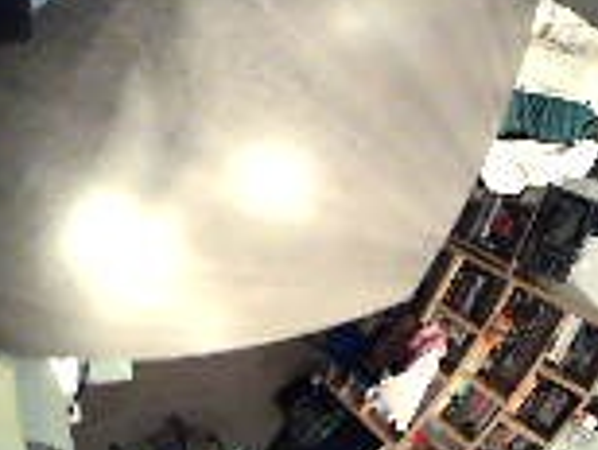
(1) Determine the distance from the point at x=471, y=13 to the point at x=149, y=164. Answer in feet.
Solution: 1.4 ft
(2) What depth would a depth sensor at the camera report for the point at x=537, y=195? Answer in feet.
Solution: 5.1 ft
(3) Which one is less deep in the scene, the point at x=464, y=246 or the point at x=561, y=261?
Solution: the point at x=561, y=261
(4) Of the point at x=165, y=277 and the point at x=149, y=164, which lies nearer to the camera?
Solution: the point at x=149, y=164
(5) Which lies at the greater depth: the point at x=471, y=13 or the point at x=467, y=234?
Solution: the point at x=467, y=234
